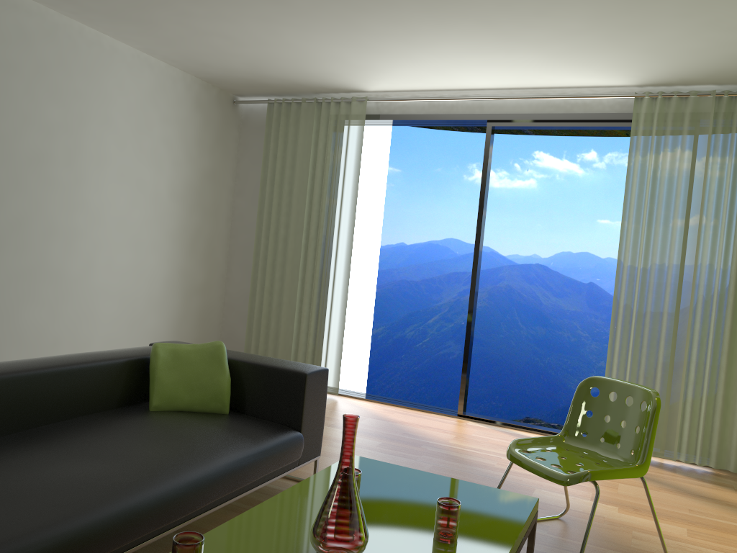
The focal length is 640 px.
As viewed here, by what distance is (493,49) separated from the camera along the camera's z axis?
4115 millimetres

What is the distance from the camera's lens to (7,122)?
3.98 metres

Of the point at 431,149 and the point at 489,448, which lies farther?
the point at 431,149

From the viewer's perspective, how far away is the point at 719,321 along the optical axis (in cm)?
435

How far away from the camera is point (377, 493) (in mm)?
2337

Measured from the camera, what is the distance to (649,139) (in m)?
4.58

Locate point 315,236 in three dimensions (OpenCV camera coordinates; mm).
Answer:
(-469, -354, 5654)

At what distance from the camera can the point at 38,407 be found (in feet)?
8.64

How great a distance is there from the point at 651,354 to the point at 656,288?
47cm

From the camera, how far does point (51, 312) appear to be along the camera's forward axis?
14.5ft

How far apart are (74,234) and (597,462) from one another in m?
3.70

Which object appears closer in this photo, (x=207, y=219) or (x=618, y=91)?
(x=618, y=91)

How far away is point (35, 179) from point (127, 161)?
81cm

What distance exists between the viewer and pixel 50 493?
6.57 ft

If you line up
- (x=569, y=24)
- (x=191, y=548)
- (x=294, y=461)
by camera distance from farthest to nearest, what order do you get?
(x=569, y=24), (x=294, y=461), (x=191, y=548)

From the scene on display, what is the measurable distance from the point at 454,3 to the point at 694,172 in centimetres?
217

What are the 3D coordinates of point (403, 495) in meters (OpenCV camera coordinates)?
(0.13, 0.80, 2.35)

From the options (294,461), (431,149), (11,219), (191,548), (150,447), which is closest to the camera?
(191,548)

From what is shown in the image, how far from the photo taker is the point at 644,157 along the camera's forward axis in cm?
457

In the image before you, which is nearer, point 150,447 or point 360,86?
point 150,447

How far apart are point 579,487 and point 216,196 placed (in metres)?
3.96

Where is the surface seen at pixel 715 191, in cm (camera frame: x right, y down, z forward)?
(237, -58, 436)

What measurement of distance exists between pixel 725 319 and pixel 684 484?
1163 millimetres
